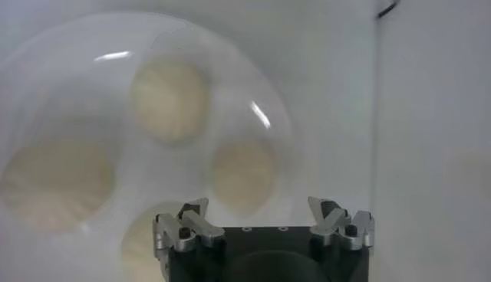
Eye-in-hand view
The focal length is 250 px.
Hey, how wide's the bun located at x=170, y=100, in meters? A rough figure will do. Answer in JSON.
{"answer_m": 0.09}
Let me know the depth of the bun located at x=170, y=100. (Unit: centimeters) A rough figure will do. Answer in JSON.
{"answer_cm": 28}
